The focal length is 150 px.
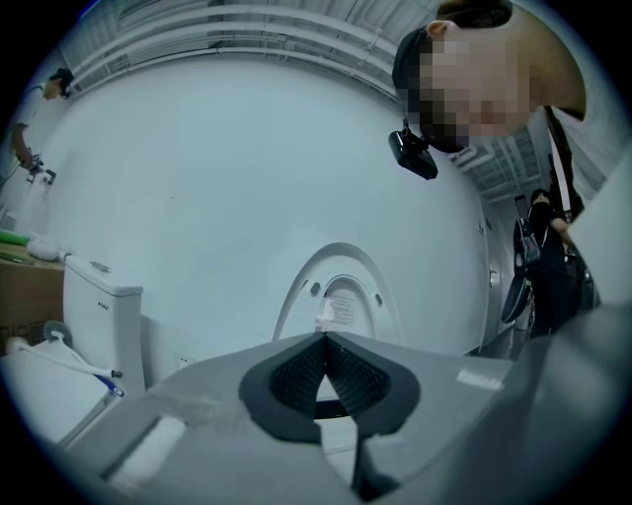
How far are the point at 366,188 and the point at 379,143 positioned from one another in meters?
0.46

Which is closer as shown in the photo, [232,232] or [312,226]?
[232,232]

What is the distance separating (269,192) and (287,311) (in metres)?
0.44

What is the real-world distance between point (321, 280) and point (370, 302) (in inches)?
7.17

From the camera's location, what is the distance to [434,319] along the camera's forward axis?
0.73 meters

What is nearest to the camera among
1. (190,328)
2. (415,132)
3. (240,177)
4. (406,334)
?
(190,328)

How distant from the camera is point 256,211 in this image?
1.668ft

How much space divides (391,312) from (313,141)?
84.0 centimetres

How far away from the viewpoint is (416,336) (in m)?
0.66

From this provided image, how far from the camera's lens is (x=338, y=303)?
480 mm

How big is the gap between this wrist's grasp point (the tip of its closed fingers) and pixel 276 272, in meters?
0.42

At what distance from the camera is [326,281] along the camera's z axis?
1.452 feet

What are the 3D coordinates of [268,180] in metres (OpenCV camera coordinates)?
(-0.204, -0.301, 0.540)

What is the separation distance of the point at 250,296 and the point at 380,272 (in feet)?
1.54

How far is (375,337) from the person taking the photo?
40.9 cm

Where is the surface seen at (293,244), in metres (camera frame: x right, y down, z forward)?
(-0.092, -0.044, 0.535)

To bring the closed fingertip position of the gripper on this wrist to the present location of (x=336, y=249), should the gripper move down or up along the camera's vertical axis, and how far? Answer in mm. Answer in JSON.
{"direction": "up", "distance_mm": 79}

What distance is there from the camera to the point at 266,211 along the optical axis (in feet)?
1.71

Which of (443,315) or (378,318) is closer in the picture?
(378,318)

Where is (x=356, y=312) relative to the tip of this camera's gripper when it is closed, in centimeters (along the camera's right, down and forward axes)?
(12.2, 14.0, 37.8)

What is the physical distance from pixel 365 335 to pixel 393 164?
3.238 ft

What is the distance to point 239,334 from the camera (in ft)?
1.42

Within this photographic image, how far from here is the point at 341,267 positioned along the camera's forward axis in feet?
1.65

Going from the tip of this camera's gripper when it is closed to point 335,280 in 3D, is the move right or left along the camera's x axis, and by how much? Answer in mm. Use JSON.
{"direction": "right", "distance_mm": 43}

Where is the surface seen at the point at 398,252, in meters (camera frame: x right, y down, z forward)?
(0.396, -0.016, 0.693)

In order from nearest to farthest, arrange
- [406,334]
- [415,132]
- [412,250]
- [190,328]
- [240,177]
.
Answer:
[190,328], [240,177], [406,334], [412,250], [415,132]

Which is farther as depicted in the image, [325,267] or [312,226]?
[312,226]
